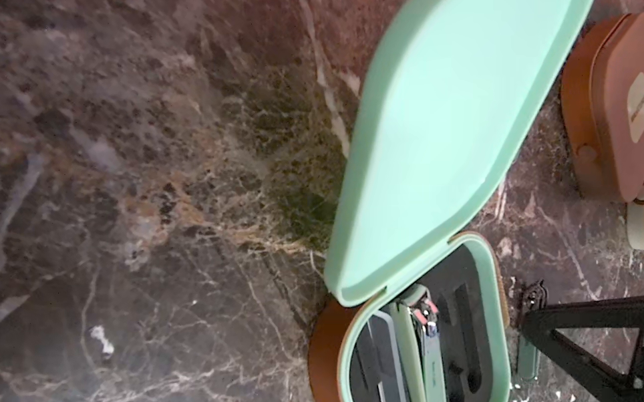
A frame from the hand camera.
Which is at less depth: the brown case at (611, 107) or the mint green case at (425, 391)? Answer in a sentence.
Of the brown case at (611, 107) and the mint green case at (425, 391), the one in front from the camera's view is the mint green case.
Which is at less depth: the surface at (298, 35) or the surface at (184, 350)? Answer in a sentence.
Of the surface at (298, 35) and the surface at (184, 350), the one in front from the camera's view is the surface at (184, 350).
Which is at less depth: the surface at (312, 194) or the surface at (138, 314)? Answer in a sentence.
Of the surface at (312, 194) and the surface at (138, 314), the one in front from the camera's view is the surface at (138, 314).
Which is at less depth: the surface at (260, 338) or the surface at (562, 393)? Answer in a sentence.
Of the surface at (260, 338) and the surface at (562, 393), the one in front from the camera's view is the surface at (260, 338).
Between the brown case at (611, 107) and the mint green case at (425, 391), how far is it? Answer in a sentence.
Going straight from the mint green case at (425, 391) to the brown case at (611, 107) covers 0.217 metres.
